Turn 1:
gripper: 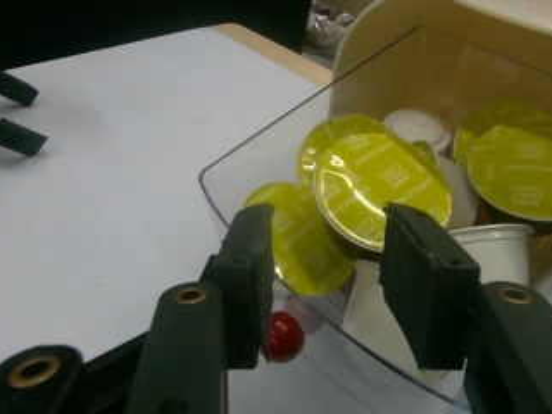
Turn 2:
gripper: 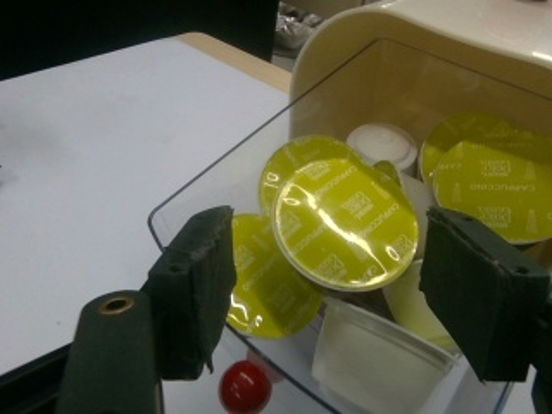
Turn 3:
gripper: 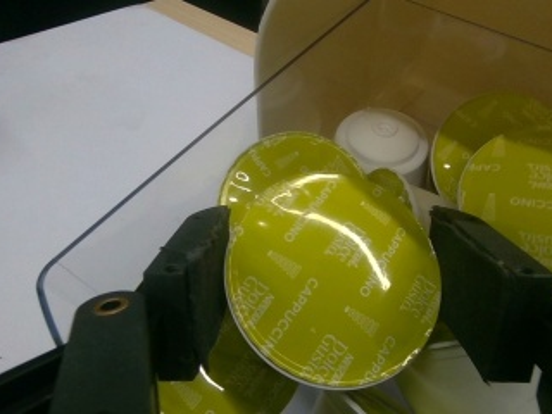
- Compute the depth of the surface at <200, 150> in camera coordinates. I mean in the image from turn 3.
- 34.6 cm
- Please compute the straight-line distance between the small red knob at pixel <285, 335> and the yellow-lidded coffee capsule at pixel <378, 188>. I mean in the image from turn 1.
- 5.8 cm
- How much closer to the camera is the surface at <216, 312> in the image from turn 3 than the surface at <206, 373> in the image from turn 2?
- 15.8 cm
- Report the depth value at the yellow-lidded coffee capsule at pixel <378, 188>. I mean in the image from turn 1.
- 12.9 cm
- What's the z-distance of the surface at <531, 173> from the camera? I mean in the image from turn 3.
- 10.3 cm
